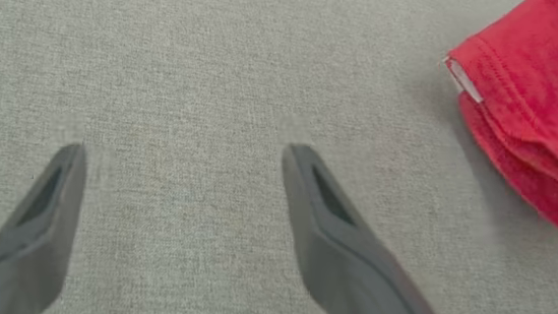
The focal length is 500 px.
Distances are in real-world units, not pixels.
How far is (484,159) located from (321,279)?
0.26 m

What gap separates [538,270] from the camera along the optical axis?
0.29m

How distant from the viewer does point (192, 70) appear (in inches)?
10.04

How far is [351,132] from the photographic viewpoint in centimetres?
28.0

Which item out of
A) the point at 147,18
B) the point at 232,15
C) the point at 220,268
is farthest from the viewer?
the point at 232,15

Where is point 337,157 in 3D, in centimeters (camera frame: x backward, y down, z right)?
(-26.7, 0.0, 2.9)

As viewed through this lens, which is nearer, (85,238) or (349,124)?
(85,238)

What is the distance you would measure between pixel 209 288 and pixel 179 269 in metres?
0.01

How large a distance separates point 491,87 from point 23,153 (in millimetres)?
240

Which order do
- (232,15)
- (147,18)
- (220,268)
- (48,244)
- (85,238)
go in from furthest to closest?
(232,15) → (147,18) → (220,268) → (85,238) → (48,244)

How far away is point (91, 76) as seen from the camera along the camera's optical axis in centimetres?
22.7

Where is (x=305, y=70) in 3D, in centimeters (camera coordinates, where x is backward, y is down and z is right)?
(-29.1, -5.0, 1.5)

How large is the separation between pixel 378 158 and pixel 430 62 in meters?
0.11

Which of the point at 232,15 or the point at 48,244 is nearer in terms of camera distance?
the point at 48,244

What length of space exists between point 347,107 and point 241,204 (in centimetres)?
9.5

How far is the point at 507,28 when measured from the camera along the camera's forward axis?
0.918ft

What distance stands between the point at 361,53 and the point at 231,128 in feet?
0.39

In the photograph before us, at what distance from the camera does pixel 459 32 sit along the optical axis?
1.286 ft

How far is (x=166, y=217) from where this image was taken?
0.692 ft

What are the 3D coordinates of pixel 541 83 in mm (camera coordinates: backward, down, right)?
(-281, -39, 133)

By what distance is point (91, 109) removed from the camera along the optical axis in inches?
8.58

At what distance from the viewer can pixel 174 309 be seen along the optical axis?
0.650 ft

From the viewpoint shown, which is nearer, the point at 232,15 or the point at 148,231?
the point at 148,231
